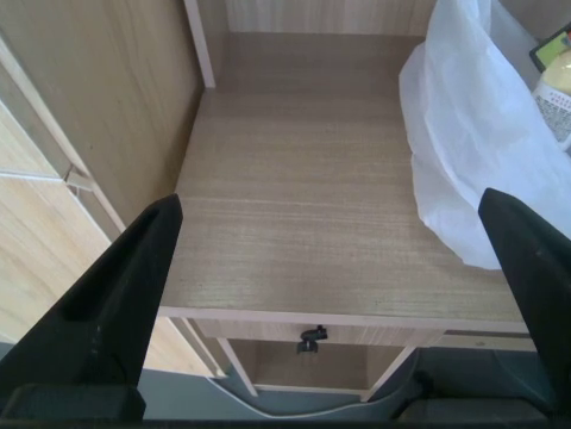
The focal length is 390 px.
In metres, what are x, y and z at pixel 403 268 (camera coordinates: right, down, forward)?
(0.117, 0.054, 0.390)

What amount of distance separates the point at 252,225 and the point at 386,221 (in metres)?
0.142

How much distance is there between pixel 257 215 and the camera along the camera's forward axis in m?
0.428

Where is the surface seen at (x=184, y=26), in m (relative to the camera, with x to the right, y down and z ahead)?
(-0.124, -0.229, 0.488)

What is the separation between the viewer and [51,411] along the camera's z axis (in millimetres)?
62

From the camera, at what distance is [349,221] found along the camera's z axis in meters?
0.423

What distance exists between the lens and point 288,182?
17.85 inches

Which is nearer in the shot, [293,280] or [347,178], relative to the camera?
[293,280]

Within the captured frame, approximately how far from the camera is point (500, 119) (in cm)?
35.0

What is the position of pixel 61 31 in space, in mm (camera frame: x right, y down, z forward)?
(-162, -132, 289)

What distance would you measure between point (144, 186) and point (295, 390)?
2.190 feet

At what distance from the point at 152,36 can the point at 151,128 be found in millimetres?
95

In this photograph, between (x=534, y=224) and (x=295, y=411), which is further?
(x=295, y=411)

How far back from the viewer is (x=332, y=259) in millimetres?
397

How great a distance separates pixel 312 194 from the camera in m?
0.443

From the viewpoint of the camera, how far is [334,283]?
1.252 feet

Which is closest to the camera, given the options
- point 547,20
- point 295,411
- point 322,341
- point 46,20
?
point 46,20

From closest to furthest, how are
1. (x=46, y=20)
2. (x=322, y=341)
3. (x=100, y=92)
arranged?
(x=46, y=20), (x=100, y=92), (x=322, y=341)

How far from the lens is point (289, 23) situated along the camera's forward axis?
612mm

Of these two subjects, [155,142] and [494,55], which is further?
[155,142]

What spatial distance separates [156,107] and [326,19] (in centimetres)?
31.5

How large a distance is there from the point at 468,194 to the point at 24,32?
368 millimetres

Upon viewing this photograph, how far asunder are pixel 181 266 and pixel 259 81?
0.976 feet
